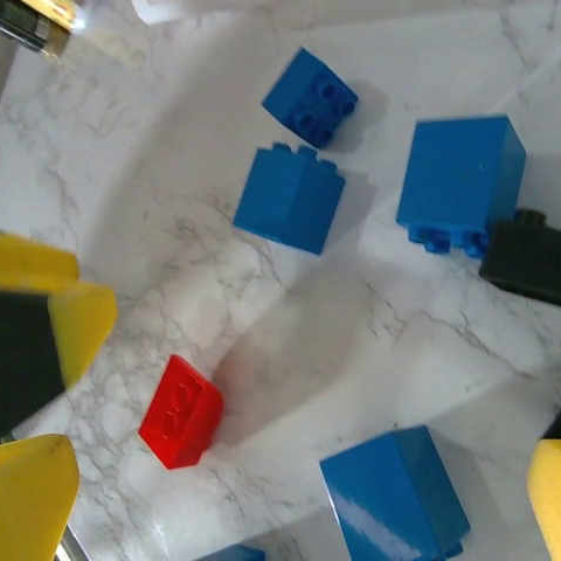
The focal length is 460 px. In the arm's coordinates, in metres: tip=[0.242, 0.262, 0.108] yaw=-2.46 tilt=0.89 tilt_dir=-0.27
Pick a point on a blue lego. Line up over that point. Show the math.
Blue lego: pixel (309, 99)
Where the gripper would land: (457, 437)
Offset right in the picture ≈ -0.042 m
Offset up in the picture ≈ 0.141 m
Picture right, in the arm's axes = (cos(yaw), sin(yaw)) = (cos(-2.46), sin(-2.46)) = (-0.777, -0.630)
Picture up, in the arm's axes = (-sin(yaw), cos(yaw)) = (0.630, -0.777)
Move = offset right × picture right + offset up × picture up = -0.042 × (-0.777, -0.630) + 0.141 × (0.630, -0.777) = (0.121, -0.083) m
New position = tip + move = (0.242, 0.262) + (0.121, -0.083) = (0.363, 0.179) m
Length of the move = √(0.121² + (-0.083)²) = 0.147 m
Lined up before the move (within 0.02 m)? 0.147 ≥ 0.02, so no
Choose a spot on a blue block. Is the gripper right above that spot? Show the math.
Blue block: pixel (395, 501)
Where the gripper would land: (457, 437)
Offset right in the picture ≈ -0.011 m
Offset up in the picture ≈ -0.018 m
Picture right, in the arm's axes = (cos(yaw), sin(yaw)) = (cos(-2.46), sin(-2.46)) = (-0.777, -0.630)
Picture up, in the arm's axes = (-sin(yaw), cos(yaw)) = (0.630, -0.777)
Move = offset right × picture right + offset up × picture up = -0.011 × (-0.777, -0.630) + (-0.018) × (0.630, -0.777) = (-0.003, 0.021) m
New position = tip + move = (0.242, 0.262) + (-0.003, 0.021) = (0.239, 0.283) m
Length of the move = √((-0.003)² + 0.021²) = 0.021 m
Lined up (within 0.02 m)? 0.021 ≥ 0.02, so no
